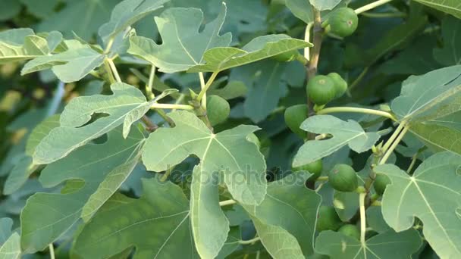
How far from the camera would you say the fig stem seen at (356, 110) is?
Options: 1.6 m | 1.1 m
1.6 m
please estimate depth for the shaded leaf seen at (91, 129)
Options: 0.8 m | 2.9 m | 1.5 m
1.5 m
Please report the distance between the lens and the unripe fig seen at (296, 119).
Options: 1.7 m | 1.1 m
1.7 m
Give me the depth of the green fig fruit seen at (217, 109).
Options: 1.6 m | 0.9 m
1.6 m
From the camera, how far is the spot at pixel (416, 51)?
Options: 2.2 m | 1.3 m
2.2 m
Determine the distance from the spot at pixel (416, 51) to the shaded leaf seen at (91, 129).
Options: 0.4 m | 0.9 m
0.9 m
